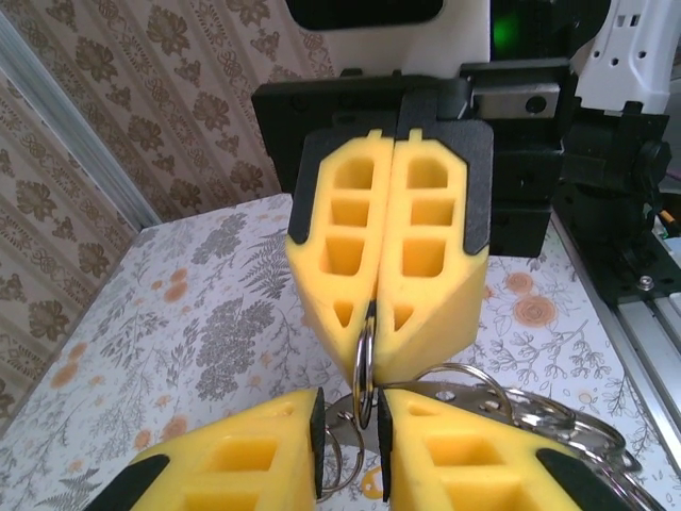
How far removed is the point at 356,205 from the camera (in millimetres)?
109

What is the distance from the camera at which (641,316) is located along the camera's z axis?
36.9 centimetres

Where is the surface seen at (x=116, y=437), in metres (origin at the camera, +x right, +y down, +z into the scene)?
(-0.255, 0.203, 0.460)

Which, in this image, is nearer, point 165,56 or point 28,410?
point 28,410

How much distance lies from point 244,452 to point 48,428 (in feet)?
1.90

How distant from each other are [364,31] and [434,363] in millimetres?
98

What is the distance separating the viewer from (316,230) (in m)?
0.11

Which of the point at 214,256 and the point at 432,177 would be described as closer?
the point at 432,177

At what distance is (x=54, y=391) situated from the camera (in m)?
0.55

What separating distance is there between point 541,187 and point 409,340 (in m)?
0.08

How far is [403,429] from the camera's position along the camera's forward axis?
0.231ft

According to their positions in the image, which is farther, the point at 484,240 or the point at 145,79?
the point at 145,79

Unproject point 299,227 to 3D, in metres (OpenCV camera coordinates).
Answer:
(-0.012, -0.008, 0.108)

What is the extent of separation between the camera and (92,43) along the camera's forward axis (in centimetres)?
65.5

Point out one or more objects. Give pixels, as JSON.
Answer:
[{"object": "keyring", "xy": [364, 362]}]

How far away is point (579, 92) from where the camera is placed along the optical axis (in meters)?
0.36

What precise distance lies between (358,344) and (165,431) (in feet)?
1.44

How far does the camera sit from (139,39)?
0.65m
